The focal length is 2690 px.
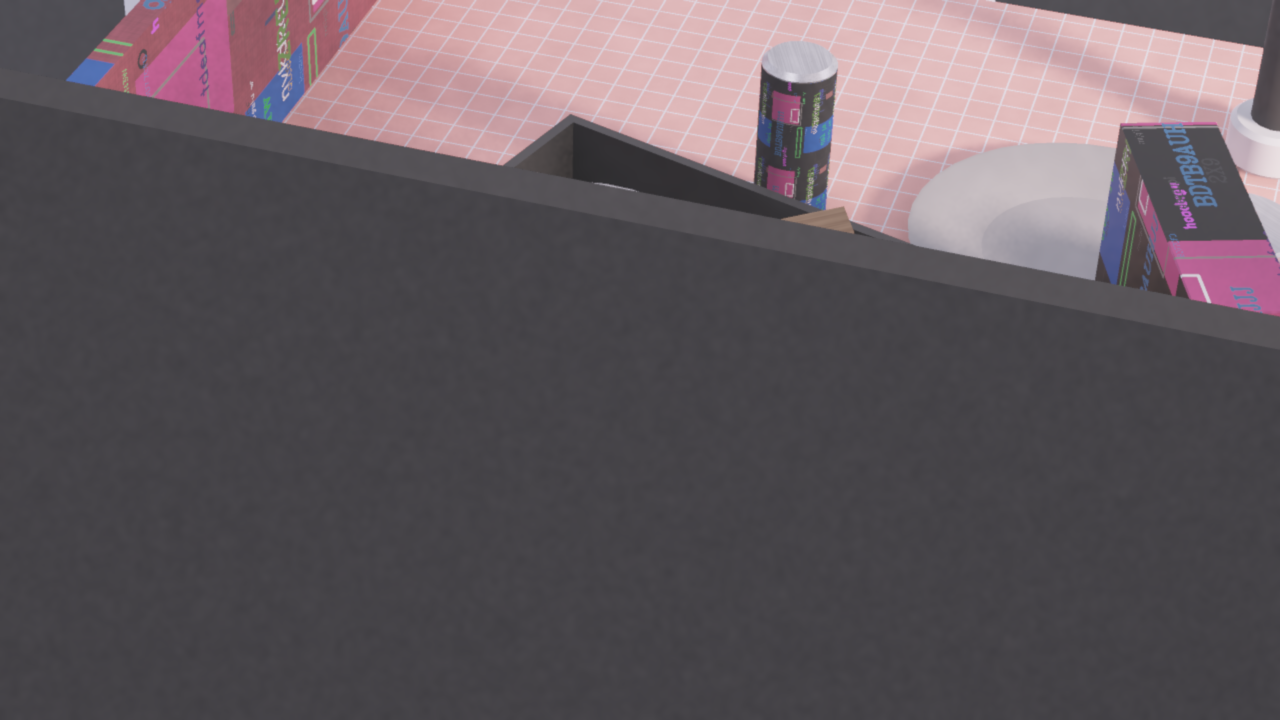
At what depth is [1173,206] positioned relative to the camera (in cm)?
145.0

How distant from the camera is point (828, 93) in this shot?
185.6 centimetres

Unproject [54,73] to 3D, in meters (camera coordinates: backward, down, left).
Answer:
(-3.660, -0.390, 0.797)

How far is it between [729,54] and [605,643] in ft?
3.50

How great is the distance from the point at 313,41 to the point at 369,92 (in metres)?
0.06

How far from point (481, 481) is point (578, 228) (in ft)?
0.45

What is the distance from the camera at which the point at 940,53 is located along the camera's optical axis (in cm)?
213.1

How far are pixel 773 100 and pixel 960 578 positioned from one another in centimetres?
85.9

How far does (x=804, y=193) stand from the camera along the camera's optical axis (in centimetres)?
189.7

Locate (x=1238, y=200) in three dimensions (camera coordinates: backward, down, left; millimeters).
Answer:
(-1457, -86, -324)

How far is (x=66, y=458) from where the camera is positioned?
1150mm

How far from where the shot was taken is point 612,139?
1881 mm

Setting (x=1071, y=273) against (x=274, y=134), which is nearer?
(x=274, y=134)

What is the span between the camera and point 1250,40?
12.555 ft

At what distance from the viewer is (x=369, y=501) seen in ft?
3.65

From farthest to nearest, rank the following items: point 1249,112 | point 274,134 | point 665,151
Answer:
point 1249,112, point 665,151, point 274,134

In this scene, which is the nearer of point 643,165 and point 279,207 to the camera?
point 279,207

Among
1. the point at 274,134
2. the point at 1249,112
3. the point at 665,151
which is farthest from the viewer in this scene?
the point at 1249,112

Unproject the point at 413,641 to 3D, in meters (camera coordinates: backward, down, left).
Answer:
(-1.152, 0.121, 0.097)

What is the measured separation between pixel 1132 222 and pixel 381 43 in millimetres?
804

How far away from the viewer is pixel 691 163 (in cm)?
185.6

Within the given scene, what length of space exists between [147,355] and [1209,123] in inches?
26.88
